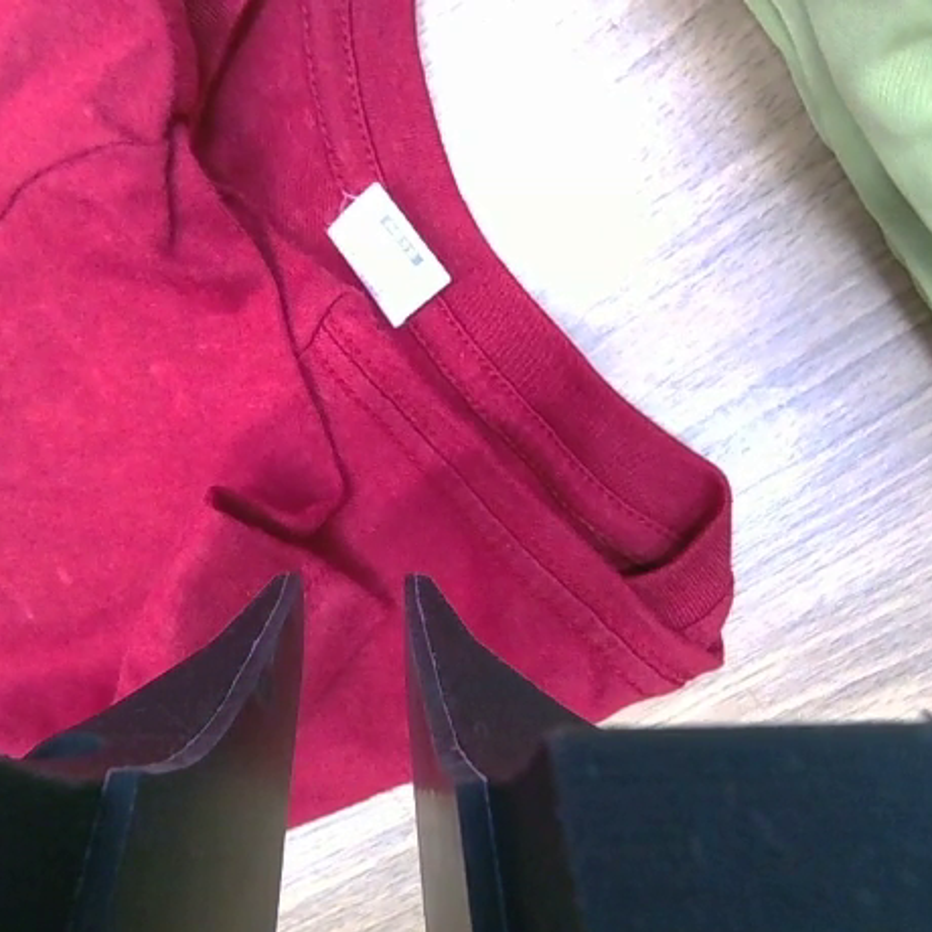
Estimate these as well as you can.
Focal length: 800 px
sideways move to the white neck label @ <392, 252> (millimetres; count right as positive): 9
